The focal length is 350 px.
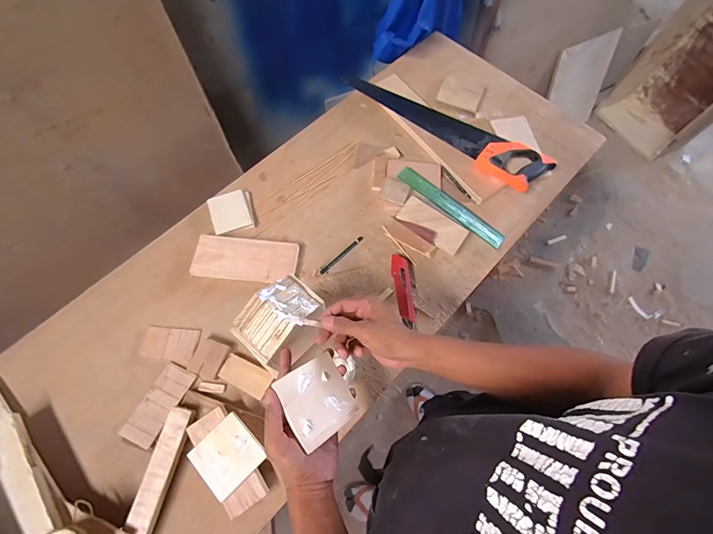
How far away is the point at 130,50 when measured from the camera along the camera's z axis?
2.342 feet

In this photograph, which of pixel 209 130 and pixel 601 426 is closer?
pixel 601 426

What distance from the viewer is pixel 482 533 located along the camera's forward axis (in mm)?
263

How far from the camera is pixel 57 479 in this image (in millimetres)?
532

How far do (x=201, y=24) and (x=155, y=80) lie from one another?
186 mm

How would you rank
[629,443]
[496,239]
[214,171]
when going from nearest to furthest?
[629,443]
[496,239]
[214,171]

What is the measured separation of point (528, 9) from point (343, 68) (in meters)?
0.721

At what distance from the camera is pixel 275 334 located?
467 millimetres

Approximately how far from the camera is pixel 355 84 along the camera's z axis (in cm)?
84.4

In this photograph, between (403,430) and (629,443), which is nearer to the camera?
(629,443)

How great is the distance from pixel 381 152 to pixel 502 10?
0.819 metres

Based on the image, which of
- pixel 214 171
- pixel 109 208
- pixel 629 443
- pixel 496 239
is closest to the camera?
pixel 629 443

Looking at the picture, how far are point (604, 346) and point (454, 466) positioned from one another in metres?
1.410

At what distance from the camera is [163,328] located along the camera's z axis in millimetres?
632

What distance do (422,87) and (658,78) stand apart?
169.1 cm

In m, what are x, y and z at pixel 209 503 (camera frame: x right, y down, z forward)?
(-0.222, 0.358, 0.526)

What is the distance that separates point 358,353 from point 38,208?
85.3cm

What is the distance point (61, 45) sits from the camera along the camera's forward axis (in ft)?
2.164

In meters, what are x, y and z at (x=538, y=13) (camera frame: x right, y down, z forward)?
(0.656, -0.915, 1.253)

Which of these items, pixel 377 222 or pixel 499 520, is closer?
pixel 499 520

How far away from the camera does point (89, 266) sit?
98.5 cm

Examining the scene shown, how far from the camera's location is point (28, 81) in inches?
26.40

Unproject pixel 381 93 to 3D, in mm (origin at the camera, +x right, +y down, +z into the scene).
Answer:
(59, -416, 832)
